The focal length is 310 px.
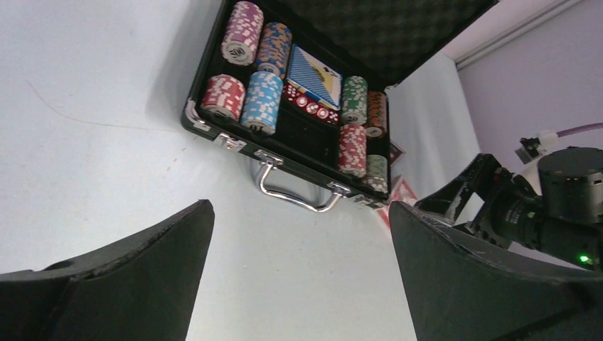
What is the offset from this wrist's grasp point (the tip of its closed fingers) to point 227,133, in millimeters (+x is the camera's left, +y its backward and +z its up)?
(73, -156, 55)

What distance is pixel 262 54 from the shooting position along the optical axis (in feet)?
1.197

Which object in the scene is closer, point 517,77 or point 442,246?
point 442,246

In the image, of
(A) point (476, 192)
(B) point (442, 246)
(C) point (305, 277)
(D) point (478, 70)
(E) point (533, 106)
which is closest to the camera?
(B) point (442, 246)

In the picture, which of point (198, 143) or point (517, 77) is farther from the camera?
point (517, 77)

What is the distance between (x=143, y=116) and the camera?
0.295m

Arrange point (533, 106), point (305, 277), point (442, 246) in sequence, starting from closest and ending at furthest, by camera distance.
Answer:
point (442, 246)
point (305, 277)
point (533, 106)

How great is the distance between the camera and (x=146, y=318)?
0.087 metres

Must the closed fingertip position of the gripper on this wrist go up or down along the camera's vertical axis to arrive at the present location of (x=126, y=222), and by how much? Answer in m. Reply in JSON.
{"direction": "down", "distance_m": 0.026}

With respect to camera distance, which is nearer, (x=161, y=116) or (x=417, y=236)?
(x=417, y=236)

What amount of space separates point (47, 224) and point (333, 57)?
38.2cm

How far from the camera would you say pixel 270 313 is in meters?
0.314

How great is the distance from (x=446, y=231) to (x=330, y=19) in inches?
15.85

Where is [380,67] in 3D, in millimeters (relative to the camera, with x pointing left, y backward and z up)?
(-125, -493, 169)

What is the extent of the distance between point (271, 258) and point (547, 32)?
2.929ft

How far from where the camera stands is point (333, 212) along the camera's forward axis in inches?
16.09

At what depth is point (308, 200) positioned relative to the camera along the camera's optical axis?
1.276 feet

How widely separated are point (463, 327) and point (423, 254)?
0.093ft

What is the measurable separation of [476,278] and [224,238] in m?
0.267

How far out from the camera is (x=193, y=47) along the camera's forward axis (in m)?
0.353

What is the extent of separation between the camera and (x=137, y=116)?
0.292 meters

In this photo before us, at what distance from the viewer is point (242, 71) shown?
0.364m

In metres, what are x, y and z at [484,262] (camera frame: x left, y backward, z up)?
(-0.044, -0.073, -0.022)

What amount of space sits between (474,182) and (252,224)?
0.273 m

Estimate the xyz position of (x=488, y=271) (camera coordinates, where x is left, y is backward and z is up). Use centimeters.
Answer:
(-4.2, -6.9, -2.3)

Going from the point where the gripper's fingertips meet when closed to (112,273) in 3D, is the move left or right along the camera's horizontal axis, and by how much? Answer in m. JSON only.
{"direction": "left", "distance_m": 0.042}

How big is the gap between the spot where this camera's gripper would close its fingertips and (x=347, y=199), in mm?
291
